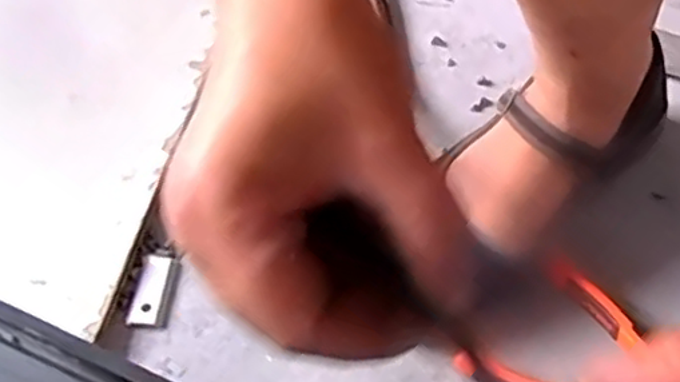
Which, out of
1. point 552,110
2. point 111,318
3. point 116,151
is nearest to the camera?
point 552,110

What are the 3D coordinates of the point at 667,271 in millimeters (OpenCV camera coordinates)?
(206, 50, 463)

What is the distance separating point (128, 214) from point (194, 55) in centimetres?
15.0

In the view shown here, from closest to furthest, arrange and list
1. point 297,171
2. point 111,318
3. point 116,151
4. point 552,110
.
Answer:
point 297,171 → point 552,110 → point 111,318 → point 116,151

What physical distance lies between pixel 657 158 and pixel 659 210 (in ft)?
0.154

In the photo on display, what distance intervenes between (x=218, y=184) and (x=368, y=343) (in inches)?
2.35

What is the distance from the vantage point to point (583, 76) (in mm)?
388

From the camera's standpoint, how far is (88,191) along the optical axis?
52.9 centimetres

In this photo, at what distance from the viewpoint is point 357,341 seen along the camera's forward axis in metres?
0.218

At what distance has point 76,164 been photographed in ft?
1.805

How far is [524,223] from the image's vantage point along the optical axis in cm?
43.0

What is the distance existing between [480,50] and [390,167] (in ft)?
1.333

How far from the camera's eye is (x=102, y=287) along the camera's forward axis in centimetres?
48.1

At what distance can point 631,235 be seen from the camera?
1.591 ft

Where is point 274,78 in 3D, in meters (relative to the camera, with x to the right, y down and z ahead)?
(-0.016, -0.030, 0.216)

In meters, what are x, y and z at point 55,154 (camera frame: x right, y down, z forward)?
(-0.186, -0.023, 0.561)

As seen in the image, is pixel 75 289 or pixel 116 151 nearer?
pixel 75 289

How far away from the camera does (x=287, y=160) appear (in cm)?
21.1

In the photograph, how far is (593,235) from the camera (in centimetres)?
48.5

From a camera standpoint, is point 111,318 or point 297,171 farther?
point 111,318

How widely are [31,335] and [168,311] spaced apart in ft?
0.566

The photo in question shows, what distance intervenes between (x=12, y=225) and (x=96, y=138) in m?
0.083

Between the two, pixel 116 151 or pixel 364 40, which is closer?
pixel 364 40
